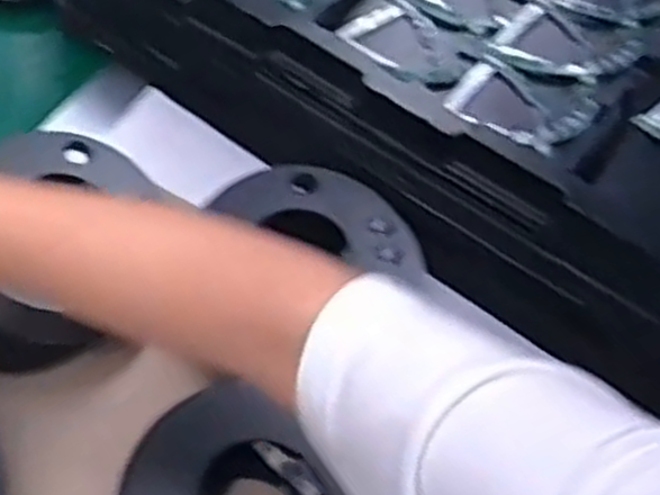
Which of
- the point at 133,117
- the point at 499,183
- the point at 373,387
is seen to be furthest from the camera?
the point at 133,117

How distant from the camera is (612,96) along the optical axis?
557 millimetres

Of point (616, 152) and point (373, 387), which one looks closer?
point (373, 387)

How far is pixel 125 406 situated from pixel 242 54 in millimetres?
219

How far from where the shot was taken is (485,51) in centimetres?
56.7

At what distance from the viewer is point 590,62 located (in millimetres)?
579

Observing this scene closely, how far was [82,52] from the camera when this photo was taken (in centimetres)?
61.6

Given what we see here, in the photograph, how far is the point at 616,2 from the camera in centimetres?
62.2

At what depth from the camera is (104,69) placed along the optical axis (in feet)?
1.979

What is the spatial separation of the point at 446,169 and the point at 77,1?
285 mm

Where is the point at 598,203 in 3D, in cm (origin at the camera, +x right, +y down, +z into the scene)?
(12.8, -2.5, 49.0)

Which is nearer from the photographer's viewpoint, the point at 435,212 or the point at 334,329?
the point at 334,329

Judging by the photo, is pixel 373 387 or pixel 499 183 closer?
pixel 373 387

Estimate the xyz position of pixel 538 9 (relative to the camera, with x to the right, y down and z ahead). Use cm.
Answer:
(12.7, -15.3, 60.1)

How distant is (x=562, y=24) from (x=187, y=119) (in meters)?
0.247

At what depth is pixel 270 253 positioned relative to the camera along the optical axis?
343 millimetres

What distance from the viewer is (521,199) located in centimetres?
50.0

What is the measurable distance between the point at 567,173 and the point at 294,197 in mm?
139

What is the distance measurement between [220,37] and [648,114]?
0.830ft

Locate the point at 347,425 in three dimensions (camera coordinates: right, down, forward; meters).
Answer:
(0.003, 0.058, 0.318)

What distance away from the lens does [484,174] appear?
0.503m

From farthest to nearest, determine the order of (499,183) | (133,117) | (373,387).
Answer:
(133,117)
(499,183)
(373,387)

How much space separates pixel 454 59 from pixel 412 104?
2.96 inches
